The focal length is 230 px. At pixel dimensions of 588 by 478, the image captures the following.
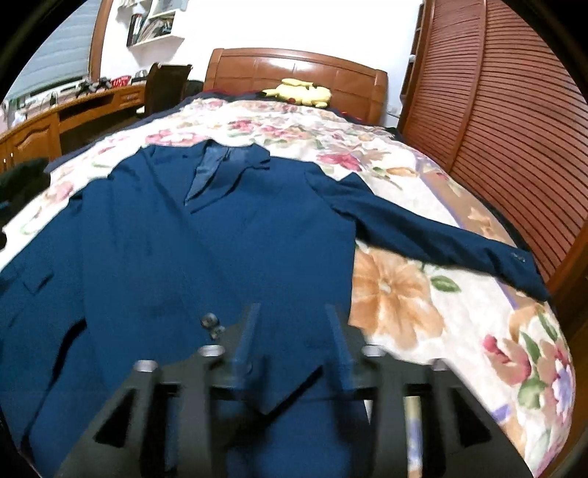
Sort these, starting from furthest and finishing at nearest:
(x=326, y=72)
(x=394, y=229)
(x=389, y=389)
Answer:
(x=326, y=72), (x=394, y=229), (x=389, y=389)

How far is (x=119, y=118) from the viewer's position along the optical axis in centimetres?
113.2

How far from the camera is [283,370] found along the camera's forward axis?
133mm

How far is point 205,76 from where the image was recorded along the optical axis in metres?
1.448

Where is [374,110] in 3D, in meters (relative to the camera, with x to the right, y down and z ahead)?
(0.608, -1.040, 1.479)

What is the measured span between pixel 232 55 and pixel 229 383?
2.109 m

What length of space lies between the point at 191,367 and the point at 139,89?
203.1 centimetres

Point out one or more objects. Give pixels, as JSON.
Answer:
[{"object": "slatted wardrobe", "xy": [514, 128]}, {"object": "cuff buttons", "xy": [213, 325]}]

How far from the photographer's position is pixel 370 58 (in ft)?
4.209

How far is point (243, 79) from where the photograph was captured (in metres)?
1.454

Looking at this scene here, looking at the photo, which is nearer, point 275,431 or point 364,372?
point 364,372

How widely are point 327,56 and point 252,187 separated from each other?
173.0 cm

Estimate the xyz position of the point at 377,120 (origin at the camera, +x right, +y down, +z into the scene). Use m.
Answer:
(0.641, -0.977, 1.513)

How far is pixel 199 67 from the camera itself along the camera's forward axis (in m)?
1.411

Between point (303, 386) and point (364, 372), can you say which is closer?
point (364, 372)

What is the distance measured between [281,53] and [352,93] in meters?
0.643

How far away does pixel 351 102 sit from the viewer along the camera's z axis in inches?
57.87

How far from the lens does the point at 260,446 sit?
0.096m
